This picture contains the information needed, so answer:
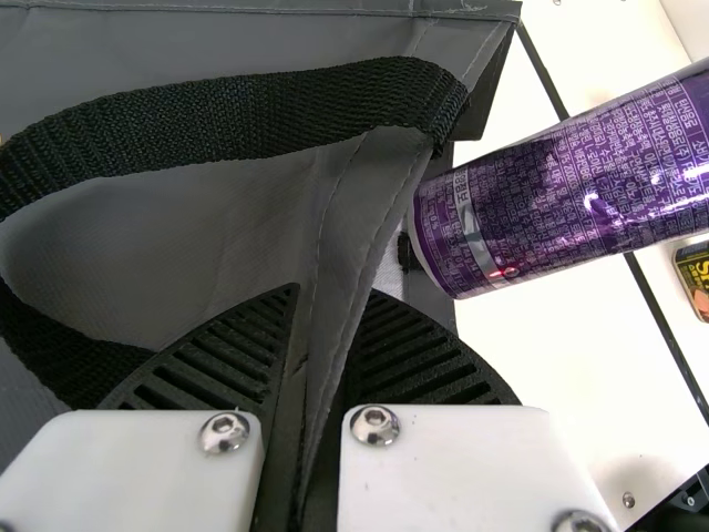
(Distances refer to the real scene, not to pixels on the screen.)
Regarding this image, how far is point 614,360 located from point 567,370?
64 millimetres

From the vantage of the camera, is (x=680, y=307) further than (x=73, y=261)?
Yes

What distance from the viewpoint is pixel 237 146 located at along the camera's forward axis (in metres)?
0.14

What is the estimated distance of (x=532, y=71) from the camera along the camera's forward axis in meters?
0.51

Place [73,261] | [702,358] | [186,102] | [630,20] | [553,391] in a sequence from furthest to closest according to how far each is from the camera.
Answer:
[630,20]
[702,358]
[553,391]
[73,261]
[186,102]

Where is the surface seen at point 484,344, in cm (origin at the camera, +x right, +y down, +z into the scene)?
(12.2, 8.0, 40.5)

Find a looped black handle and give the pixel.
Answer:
[277, 105]

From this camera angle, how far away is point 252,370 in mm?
92

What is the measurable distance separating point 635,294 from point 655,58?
359 mm

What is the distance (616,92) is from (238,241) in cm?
57.8

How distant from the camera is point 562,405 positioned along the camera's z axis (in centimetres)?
41.6

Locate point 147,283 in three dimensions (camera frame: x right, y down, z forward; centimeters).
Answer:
(-8.3, 1.0, 17.2)

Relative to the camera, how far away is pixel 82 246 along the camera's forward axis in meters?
0.17

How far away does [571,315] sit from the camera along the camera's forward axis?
1.462 feet

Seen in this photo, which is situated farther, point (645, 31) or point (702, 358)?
point (645, 31)

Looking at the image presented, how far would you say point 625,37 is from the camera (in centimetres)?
59.1

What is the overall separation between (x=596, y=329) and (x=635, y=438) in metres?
0.11

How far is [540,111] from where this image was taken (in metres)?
0.50
